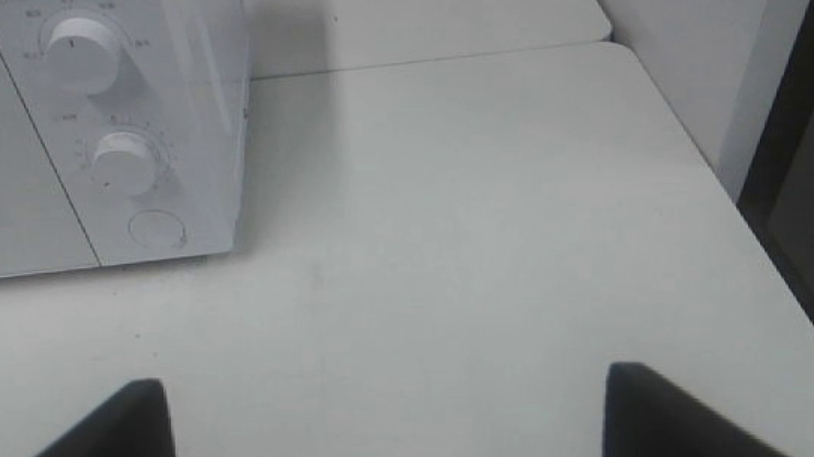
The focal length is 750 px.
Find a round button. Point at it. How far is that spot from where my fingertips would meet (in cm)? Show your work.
Where the fingertips would meet: pixel (376, 422), depth: about 12.0 cm
Round button: pixel (83, 48), depth: about 38.5 cm
Ahead = object depth - fingertip depth = 38.5 - 12.0 = 26.5 cm
Right of the fingertips: about -14.9 cm
Down from the fingertips: about -12.2 cm
Distance = sqrt(ahead^2 + right^2 + down^2) = sqrt(26.5^2 + (-14.9)^2 + (-12.2)^2) = 32.8 cm
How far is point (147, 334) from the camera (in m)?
0.492
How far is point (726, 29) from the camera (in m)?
0.528
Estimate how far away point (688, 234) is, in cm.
54.6
